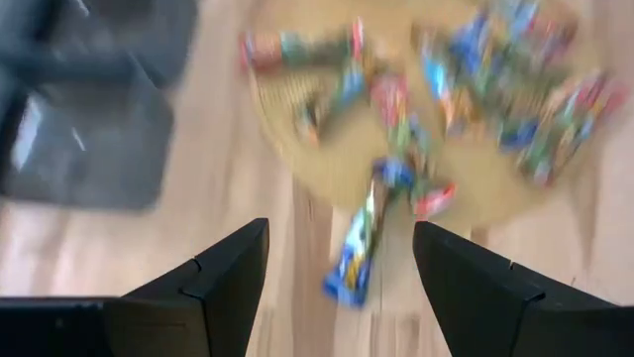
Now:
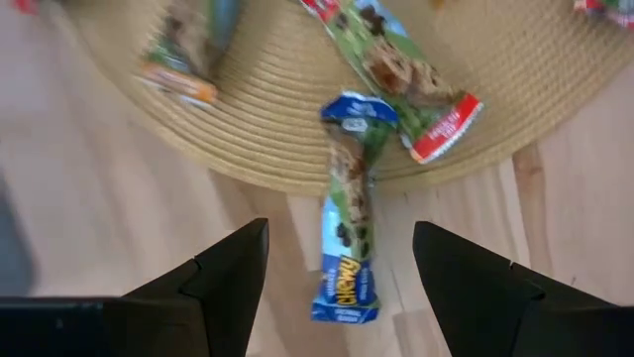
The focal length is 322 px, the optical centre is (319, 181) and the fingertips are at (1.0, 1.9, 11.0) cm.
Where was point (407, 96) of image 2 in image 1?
[420, 174]
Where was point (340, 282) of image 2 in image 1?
[350, 268]
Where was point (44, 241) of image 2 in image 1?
[174, 183]
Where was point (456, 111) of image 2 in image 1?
[444, 193]
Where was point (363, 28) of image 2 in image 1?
[407, 133]
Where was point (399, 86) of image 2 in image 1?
[417, 168]
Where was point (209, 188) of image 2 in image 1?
[289, 190]
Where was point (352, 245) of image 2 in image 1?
[365, 244]
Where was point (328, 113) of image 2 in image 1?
[376, 162]
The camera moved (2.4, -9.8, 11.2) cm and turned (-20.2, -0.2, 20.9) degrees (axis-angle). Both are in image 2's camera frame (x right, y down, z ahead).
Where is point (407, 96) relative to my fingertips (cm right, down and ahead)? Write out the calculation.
Match in image 1: (420, 174)
Lens distortion: small
With the camera's turn undone = (420, 174) rotated by (20.2, 0.2, -20.9) degrees = (399, 16)
Disparity in y = 16 - 96 = -80 px
Pixels from centre = 16 - 181 = -165 px
Depth = (focal length · move down - pixels from centre · move ahead) / disparity = (322 · (-9.8) - (-165) · 11.2) / (-80) = (-3155.6 - (-1848)) / (-80) = -1307.6 / (-80) = 16.3 cm
Right of the camera = (x - centre x) · depth / focal length = (407 - 319) · 16.3 / 322 = 4.5 cm
Down from the camera = (y - centre y) · depth / focal length = (96 - 181) · 16.3 / 322 = -4.3 cm
From the fingertips = (right, down, depth) - fingertips = (4.5, -4.3, 16.3) - (1.0, 1.9, 11.0) = (3.5, -6.2, 5.3) cm
Between the fingers? no
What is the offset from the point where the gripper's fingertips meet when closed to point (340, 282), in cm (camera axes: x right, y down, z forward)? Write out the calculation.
Match in image 1: (350, 268)
Lens distortion: small
With the camera's turn undone = (350, 268) rotated by (20.2, 0.2, -20.9) degrees = (358, 138)
Disparity in y = 138 - 282 = -144 px
Pixels from centre = 138 - 181 = -43 px
Depth = (focal length · move down - pixels from centre · move ahead) / disparity = (322 · (-9.8) - (-43) · 11.2) / (-144) = (-3155.6 - (-481.6)) / (-144) = -2674 / (-144) = 18.6 cm
Right of the camera = (x - centre x) · depth / focal length = (340 - 319) · 18.6 / 322 = 1.2 cm
Down from the camera = (y - centre y) · depth / focal length = (282 - 181) · 18.6 / 322 = 5.8 cm
From the fingertips = (right, down, depth) - fingertips = (1.2, 5.8, 18.6) - (1.0, 1.9, 11.0) = (0.2, 3.9, 7.6) cm
Between the fingers? no
